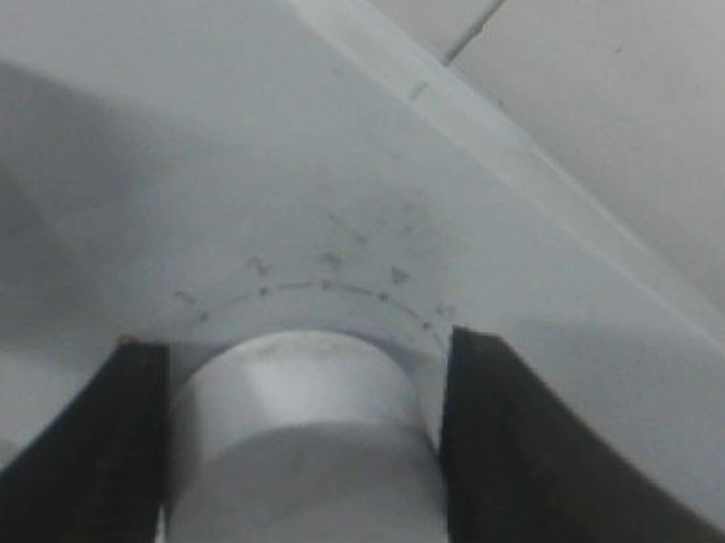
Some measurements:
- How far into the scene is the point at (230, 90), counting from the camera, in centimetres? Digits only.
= 10.8
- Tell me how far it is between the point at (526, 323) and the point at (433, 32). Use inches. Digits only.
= 11.8
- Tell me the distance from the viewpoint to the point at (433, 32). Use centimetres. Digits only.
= 41.3
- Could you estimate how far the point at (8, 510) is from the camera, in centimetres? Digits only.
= 7.9
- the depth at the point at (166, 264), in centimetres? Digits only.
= 11.7
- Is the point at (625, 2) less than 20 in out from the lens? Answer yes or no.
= yes
